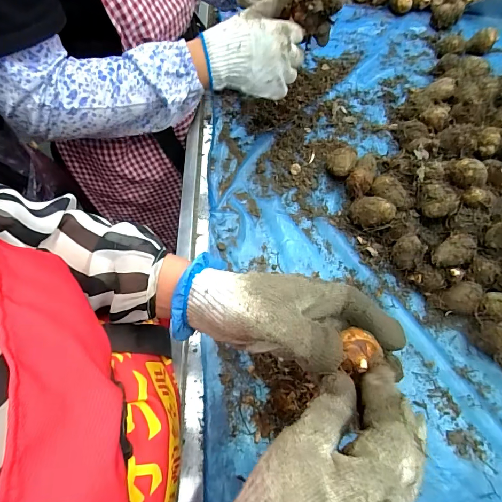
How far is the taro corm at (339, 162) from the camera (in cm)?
56.0
